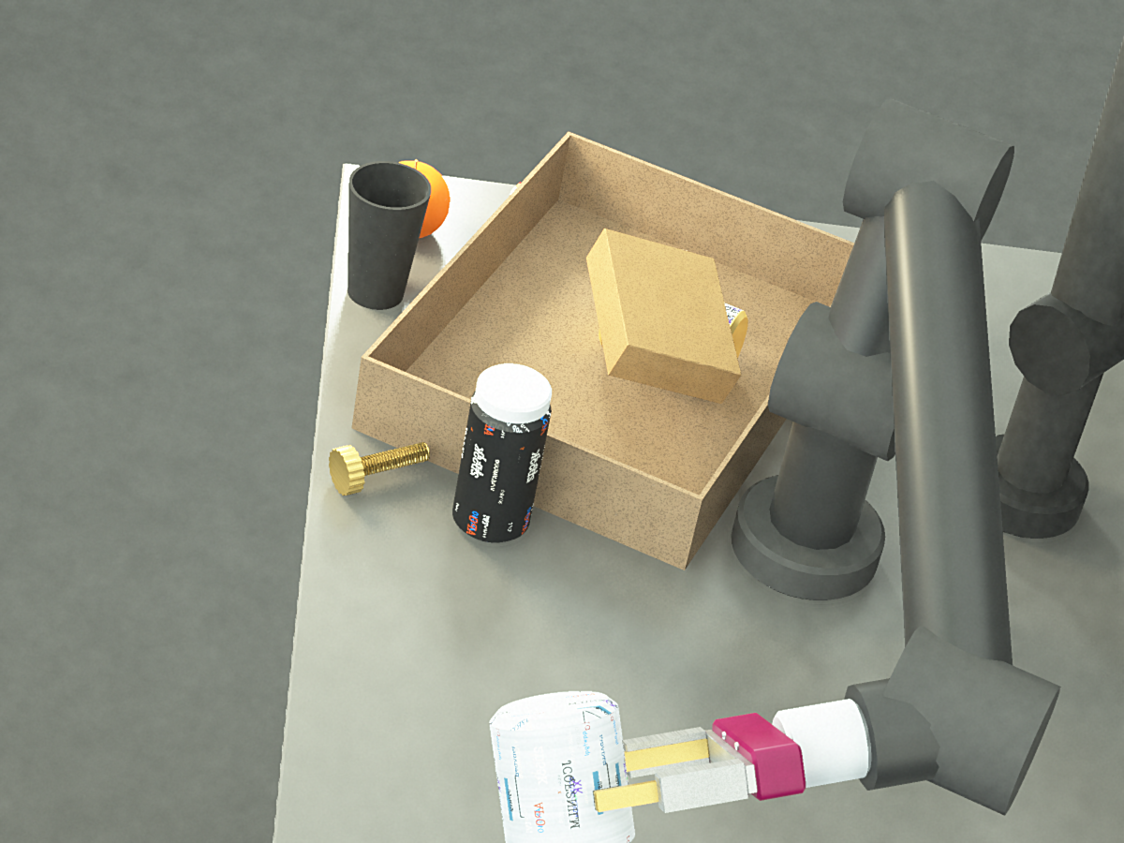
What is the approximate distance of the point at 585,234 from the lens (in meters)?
2.496

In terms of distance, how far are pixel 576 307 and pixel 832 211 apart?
4.781 feet

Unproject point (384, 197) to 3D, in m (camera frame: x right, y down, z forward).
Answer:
(-0.153, -0.193, 2.357)

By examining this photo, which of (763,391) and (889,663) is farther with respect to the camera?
(763,391)

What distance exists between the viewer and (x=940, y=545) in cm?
183.7

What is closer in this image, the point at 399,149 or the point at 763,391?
the point at 763,391

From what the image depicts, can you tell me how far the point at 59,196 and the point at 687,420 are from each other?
4.887ft

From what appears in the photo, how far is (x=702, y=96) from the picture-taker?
3.985 m

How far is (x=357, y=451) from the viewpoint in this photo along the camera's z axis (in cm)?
222.1

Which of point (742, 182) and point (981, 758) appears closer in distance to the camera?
point (981, 758)

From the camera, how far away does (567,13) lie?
13.462 ft

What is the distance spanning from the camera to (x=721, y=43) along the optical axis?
161.62 inches

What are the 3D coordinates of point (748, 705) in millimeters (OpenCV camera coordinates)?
(141, 214, 2065)

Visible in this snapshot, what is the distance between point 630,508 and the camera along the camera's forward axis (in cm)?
215.9

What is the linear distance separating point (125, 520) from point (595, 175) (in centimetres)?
87.2

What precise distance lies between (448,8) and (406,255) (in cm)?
179.0

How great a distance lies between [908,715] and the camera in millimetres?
1762
